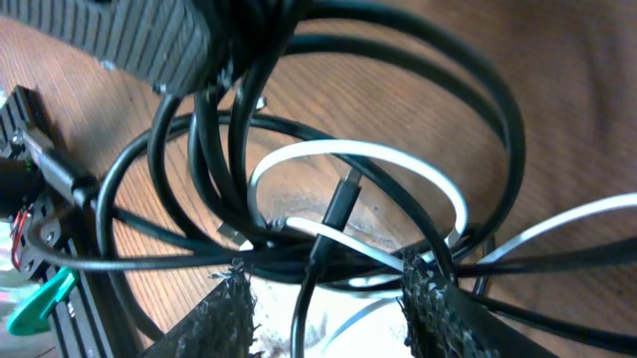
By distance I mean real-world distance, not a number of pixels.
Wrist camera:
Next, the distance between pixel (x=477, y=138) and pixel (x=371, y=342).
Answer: about 12.3 cm
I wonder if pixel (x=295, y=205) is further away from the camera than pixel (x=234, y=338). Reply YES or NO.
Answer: YES
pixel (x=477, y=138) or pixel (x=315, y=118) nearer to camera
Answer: pixel (x=477, y=138)
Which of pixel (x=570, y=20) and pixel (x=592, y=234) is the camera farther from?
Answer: pixel (x=570, y=20)
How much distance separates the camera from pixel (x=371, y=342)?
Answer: about 17.3 cm
